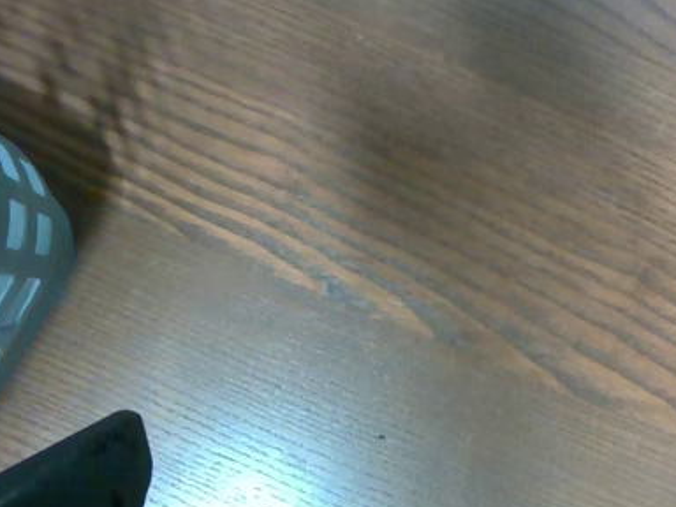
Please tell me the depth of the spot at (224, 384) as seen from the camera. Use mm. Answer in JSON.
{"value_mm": 292}
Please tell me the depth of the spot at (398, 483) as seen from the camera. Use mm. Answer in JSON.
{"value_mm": 282}
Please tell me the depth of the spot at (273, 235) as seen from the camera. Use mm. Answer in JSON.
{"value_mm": 299}
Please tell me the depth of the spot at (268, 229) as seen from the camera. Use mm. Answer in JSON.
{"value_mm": 300}
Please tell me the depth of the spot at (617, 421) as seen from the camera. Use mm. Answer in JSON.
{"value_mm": 281}
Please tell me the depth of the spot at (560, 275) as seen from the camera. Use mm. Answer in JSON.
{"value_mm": 291}
